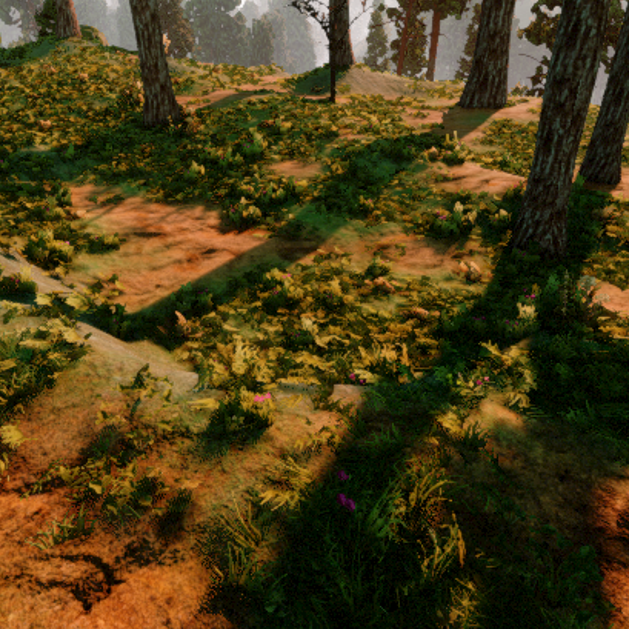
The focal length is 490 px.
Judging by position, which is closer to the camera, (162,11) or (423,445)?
(423,445)

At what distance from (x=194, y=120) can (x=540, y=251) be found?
1025 cm

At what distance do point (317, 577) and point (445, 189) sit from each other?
9.54m

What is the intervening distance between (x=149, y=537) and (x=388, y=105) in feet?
59.2

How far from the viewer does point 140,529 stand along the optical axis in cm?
269

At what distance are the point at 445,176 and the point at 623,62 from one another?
4461 mm

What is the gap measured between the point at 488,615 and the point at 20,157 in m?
12.6

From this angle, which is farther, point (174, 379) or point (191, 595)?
point (174, 379)

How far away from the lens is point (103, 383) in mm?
3619

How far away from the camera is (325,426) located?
3.23 m

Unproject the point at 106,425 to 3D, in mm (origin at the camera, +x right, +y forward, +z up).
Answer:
(-1431, 3289, -755)

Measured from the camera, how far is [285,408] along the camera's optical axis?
347 centimetres

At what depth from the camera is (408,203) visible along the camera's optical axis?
1035 cm

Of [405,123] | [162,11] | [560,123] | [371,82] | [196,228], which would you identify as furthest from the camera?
[162,11]

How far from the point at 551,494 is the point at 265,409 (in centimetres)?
179

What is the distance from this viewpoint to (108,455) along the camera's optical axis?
3092 millimetres

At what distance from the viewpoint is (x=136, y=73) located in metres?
18.6

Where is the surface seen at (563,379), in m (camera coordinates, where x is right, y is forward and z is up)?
(1.95, 4.16, -0.50)

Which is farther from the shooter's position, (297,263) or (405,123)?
(405,123)

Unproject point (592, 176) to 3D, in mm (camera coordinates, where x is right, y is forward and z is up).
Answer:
(6534, 12247, 3320)

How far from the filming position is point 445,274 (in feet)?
26.7

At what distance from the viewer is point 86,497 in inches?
113

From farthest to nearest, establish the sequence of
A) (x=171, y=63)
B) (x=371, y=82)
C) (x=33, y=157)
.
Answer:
(x=371, y=82)
(x=171, y=63)
(x=33, y=157)
